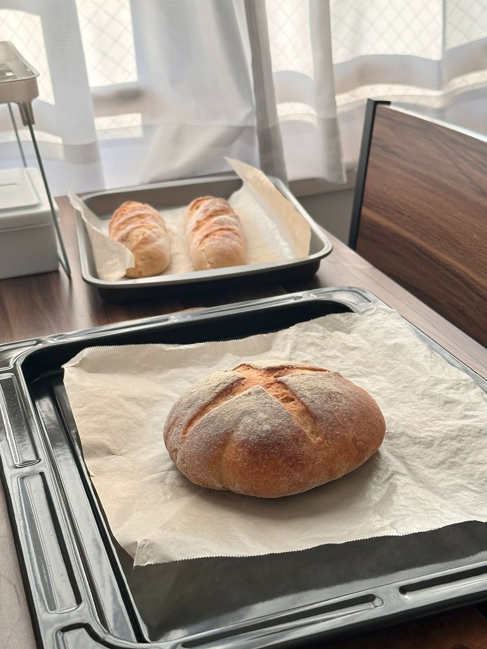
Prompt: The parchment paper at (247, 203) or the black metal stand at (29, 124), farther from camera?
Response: That's the parchment paper.

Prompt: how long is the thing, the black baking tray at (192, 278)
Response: Roughly 27.9cm.

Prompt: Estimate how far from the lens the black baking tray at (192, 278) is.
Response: 111.3cm from the camera.

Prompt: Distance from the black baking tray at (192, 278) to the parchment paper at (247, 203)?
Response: Looks like 25.6cm.

